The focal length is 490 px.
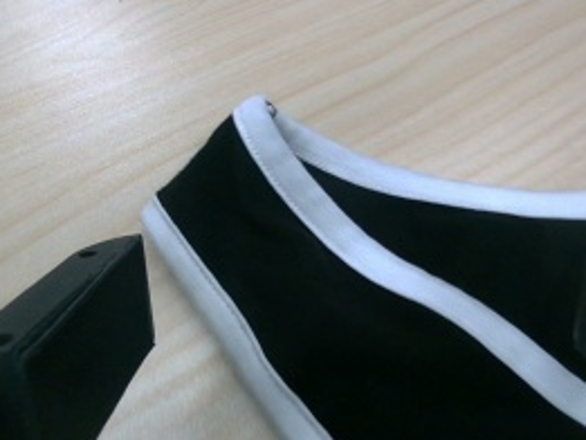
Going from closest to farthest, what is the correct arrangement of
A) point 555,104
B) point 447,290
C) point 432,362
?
point 432,362, point 447,290, point 555,104

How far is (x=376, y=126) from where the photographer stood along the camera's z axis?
0.17 metres

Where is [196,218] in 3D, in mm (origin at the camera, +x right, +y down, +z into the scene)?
(-29, 0, 153)

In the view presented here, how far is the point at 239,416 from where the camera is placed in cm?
12.9

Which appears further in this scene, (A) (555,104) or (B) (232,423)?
(A) (555,104)

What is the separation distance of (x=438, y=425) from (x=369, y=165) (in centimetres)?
8.5

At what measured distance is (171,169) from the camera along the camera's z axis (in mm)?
167

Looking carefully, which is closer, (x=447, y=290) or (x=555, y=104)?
(x=447, y=290)

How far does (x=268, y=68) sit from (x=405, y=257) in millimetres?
91

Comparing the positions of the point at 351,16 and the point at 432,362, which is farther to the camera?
the point at 351,16

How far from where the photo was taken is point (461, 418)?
0.363 feet

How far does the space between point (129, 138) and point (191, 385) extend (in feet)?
0.29

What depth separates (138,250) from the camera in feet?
0.29

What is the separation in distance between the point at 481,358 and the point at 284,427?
0.05 metres

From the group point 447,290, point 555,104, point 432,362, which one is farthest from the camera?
point 555,104

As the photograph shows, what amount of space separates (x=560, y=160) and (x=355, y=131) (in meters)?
0.07

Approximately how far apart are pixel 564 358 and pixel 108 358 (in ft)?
0.37

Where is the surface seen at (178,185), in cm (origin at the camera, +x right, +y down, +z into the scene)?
(-3.7, -1.1, 16.2)

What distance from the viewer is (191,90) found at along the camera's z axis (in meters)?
0.18

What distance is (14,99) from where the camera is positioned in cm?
18.5

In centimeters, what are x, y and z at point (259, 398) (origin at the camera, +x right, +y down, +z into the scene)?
(-0.9, 4.7, 13.0)

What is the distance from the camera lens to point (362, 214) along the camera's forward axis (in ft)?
0.51

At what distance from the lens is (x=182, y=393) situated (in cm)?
13.2
